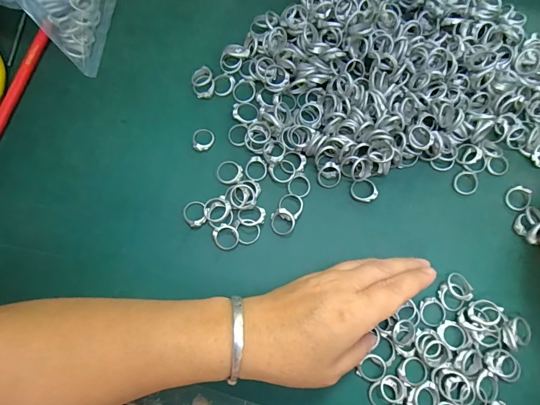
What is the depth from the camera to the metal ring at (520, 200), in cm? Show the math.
Opposite edges: (503, 198), (531, 198)
Actual size across the view ~ 2.4 cm
Size in pixels = 531 - 503 = 28 px
Focal length ~ 340 px
Distance = focal length * actual size / size in pixels = 340 * 2.4 / 28 = 29.1 cm
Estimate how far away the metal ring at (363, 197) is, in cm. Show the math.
Opposite edges: (349, 191), (378, 191)
Actual size across the view ~ 2.5 cm
Size in pixels = 378 - 349 = 29 px
Distance = focal length * actual size / size in pixels = 340 * 2.5 / 29 = 29.3 cm
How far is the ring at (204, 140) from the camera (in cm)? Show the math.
Opposite edges: (203, 128), (203, 152)
Actual size across the view ~ 2.1 cm
Size in pixels = 152 - 128 = 24 px
Distance = focal length * actual size / size in pixels = 340 * 2.1 / 24 = 29.8 cm
